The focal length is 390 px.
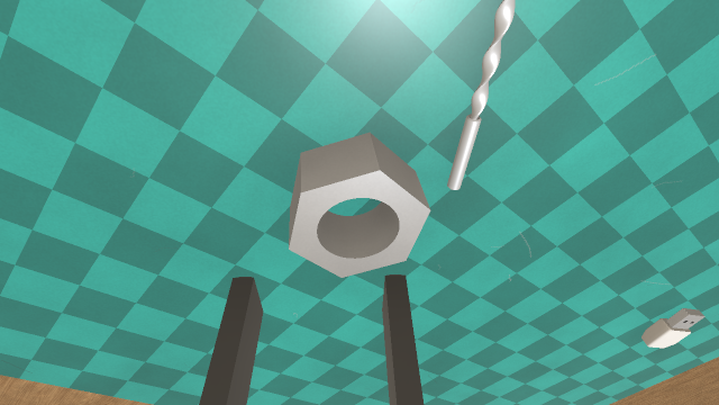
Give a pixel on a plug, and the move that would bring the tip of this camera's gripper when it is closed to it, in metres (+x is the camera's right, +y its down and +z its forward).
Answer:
[671,329], offset (0.181, 0.038, 0.074)

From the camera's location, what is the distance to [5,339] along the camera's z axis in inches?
6.36

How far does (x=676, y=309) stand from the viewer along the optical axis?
211 mm

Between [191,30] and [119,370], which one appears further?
[119,370]

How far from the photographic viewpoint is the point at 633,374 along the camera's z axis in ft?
0.853

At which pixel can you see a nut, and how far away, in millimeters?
(363,232), 133 millimeters

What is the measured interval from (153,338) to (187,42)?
0.444 ft

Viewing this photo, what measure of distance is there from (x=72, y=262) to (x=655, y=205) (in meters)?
0.222

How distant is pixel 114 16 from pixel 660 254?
0.223m

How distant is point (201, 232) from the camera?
137mm

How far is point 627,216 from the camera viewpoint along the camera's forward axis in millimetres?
157

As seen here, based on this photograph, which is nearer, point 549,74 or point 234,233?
point 549,74

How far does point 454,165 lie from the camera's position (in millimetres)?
127

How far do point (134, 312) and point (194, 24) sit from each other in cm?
12.2

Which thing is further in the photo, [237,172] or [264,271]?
[264,271]

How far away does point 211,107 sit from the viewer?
0.108 m

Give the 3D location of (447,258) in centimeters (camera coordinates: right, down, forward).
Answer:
(3.7, 2.3, 16.1)

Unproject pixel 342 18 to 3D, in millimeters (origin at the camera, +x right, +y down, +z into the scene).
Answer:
(-4, -46, 97)

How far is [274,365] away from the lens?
20.0 cm
